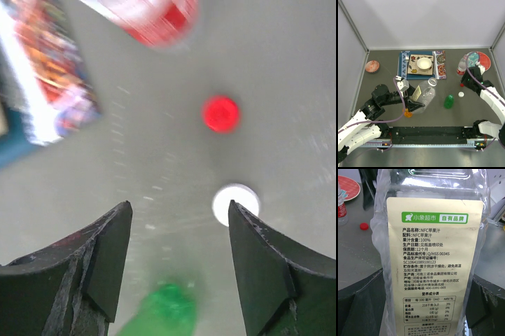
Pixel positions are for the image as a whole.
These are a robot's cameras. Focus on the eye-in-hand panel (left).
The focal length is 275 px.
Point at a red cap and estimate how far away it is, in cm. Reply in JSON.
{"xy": [220, 113], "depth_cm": 24.7}
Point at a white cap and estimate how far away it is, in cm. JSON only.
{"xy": [229, 194], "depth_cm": 25.7}
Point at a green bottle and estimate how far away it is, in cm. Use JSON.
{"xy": [162, 311], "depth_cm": 24.8}
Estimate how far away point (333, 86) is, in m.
0.226
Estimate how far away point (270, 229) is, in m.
0.104
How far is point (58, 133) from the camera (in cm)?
30.7
